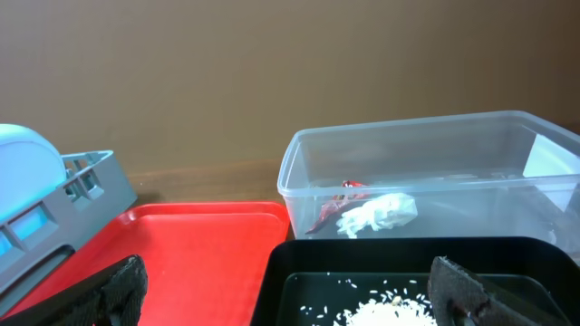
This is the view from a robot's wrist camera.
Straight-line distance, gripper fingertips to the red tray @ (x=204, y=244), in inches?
Estimated at 13.5 in.
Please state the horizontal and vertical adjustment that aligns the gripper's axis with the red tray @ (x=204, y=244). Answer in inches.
Go 4.6 in left and 7.9 in down.
